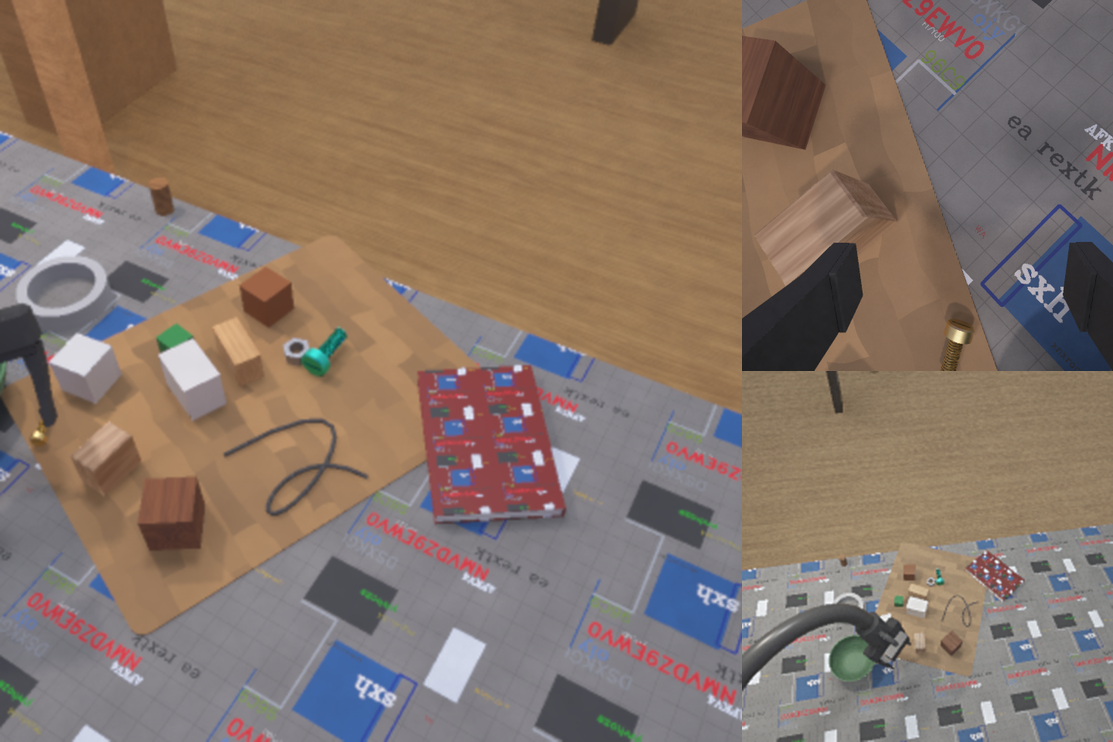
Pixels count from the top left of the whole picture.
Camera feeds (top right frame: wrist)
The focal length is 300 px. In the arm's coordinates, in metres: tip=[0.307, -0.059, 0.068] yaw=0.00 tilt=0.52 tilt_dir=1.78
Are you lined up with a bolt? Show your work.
Bolt: at (957, 338)
Spot straight below the gripper: (977, 256)
Error right in the picture ~ -0.010 m
Error up in the picture ~ -0.038 m
Picture right, in the arm's axes = (cos(yaw), sin(yaw)) = (cos(0.00), sin(0.00)) = (1.000, 0.000)
Picture up, in the arm's axes = (-sin(yaw), cos(yaw)) = (0.000, 1.000)
Move = error right * picture right + error up * picture up = -0.010 * (1.000, 0.000) + (-0.038) * (0.000, 1.000) = (-0.010, -0.038) m
Goal = tip + move = (0.307, -0.059) + (-0.010, -0.038) = (0.297, -0.097) m
Distance to move = sqrt((-0.010)**2 + (-0.038)**2) = 0.039 m
Lined up (within 0.02 m)? 0.039 >= 0.02, so no
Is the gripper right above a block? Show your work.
Block: at (823, 223)
Spot straight below the gripper: (977, 256)
Error right in the picture ~ -0.067 m
Error up in the picture ~ 0.018 m
Picture right, in the arm's axes = (cos(yaw), sin(yaw)) = (cos(0.00), sin(0.00)) = (1.000, 0.000)
Picture up, in the arm's axes = (-sin(yaw), cos(yaw)) = (0.000, 1.000)
Move = error right * picture right + error up * picture up = -0.067 * (1.000, 0.000) + 0.018 * (0.000, 1.000) = (-0.067, 0.018) m
Goal = tip + move = (0.307, -0.059) + (-0.067, 0.018) = (0.240, -0.041) m
Distance to move = sqrt((-0.067)**2 + 0.018**2) = 0.069 m
Lined up (within 0.02 m)? 0.069 >= 0.02, so no
